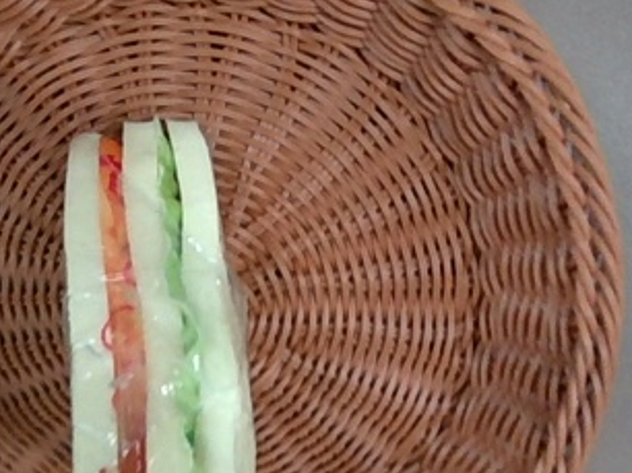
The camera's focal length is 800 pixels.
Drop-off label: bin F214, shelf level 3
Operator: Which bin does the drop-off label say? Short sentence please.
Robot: The label says bin F214.
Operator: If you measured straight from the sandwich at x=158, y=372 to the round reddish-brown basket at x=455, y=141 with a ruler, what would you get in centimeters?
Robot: 13.8 cm
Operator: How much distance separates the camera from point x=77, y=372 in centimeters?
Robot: 22.1 cm
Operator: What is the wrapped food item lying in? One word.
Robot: Basket
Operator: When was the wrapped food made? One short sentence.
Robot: I can't tell from the photo when it was made.
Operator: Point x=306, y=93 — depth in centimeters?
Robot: 29.5 cm
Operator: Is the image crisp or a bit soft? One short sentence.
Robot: It's a bit soft, with fine detail slightly blurred.
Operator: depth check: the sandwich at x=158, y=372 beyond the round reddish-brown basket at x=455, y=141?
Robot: No
